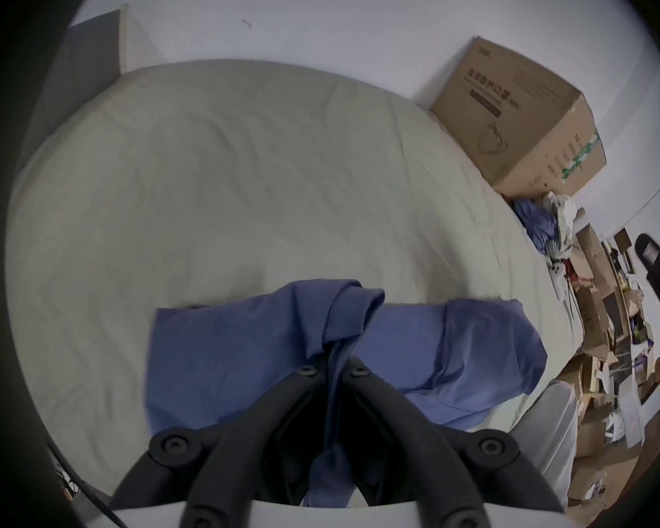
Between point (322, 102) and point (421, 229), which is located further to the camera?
point (322, 102)

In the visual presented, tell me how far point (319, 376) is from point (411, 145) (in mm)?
568

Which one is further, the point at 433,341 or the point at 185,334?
the point at 433,341

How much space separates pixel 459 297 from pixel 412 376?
0.505 ft

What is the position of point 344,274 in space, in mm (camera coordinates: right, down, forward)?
(17, 11, 244)

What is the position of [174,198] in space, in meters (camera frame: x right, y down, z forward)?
(-0.194, -0.080, 0.222)

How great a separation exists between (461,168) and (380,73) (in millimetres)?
609

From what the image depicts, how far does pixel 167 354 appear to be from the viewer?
14.3cm

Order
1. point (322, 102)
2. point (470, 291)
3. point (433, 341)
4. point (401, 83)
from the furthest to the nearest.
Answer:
point (401, 83), point (322, 102), point (470, 291), point (433, 341)

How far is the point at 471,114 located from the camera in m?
0.618

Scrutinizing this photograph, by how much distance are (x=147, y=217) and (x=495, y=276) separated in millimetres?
555

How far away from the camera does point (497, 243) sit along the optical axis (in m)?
0.401

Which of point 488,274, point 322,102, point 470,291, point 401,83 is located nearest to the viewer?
point 470,291

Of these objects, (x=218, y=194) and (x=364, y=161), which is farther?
(x=364, y=161)

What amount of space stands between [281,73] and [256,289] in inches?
29.50

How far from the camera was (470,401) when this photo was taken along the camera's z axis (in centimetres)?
17.3

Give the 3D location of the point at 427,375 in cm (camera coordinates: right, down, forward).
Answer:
(10.0, 11.5, 19.4)

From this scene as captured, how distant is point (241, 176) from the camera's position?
0.878ft

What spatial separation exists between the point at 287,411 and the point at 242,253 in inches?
7.25

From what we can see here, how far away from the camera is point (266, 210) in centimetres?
25.4

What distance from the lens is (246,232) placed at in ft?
0.760

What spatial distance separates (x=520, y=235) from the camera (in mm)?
484

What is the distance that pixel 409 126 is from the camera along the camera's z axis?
56.3cm
